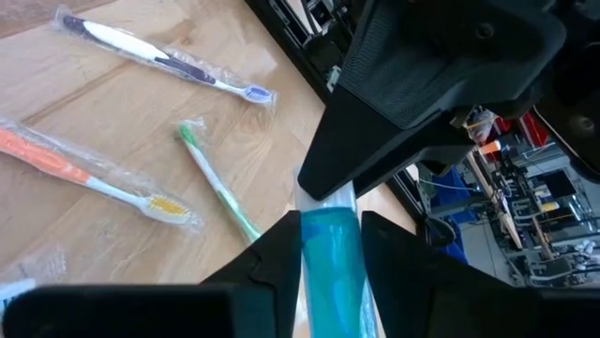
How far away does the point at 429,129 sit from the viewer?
0.448ft

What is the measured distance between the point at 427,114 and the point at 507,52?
1.02 inches

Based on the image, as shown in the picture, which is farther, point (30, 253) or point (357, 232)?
point (30, 253)

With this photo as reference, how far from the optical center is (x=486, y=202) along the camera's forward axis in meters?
2.58

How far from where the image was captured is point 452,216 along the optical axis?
10.131 feet

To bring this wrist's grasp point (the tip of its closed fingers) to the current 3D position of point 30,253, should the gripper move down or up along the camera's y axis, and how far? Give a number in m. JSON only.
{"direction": "down", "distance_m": 0.024}

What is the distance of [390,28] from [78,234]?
19.2 cm

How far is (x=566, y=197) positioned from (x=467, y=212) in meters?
2.54

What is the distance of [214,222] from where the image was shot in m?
0.24

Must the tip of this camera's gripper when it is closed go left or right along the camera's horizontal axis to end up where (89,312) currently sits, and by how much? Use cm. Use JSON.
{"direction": "left", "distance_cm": 3.5}

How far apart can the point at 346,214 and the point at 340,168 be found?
16 millimetres

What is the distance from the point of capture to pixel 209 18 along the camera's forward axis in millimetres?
332

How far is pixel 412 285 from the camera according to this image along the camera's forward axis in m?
0.07

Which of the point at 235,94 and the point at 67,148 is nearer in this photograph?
the point at 67,148

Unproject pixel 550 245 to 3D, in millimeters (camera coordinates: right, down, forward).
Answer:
(3939, 1189, 4716)

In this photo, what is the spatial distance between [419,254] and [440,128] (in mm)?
85

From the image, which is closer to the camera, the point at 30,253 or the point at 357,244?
the point at 357,244

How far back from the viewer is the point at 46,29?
0.650 ft

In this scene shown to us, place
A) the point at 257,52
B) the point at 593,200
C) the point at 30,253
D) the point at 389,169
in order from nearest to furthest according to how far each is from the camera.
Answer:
the point at 389,169
the point at 30,253
the point at 257,52
the point at 593,200

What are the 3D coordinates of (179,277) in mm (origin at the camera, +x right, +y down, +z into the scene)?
(-84, 74, 206)

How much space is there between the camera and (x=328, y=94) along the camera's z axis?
462 millimetres

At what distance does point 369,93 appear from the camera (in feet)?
0.33

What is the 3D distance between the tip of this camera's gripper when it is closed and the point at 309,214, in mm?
10

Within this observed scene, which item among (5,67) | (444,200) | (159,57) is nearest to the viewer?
(5,67)

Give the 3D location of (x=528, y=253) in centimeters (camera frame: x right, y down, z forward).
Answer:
(380.0, 138.7, 500.3)

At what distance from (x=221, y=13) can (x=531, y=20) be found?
34.8cm

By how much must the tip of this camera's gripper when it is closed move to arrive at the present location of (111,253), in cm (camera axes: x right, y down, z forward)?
(-12.5, 3.1, 7.1)
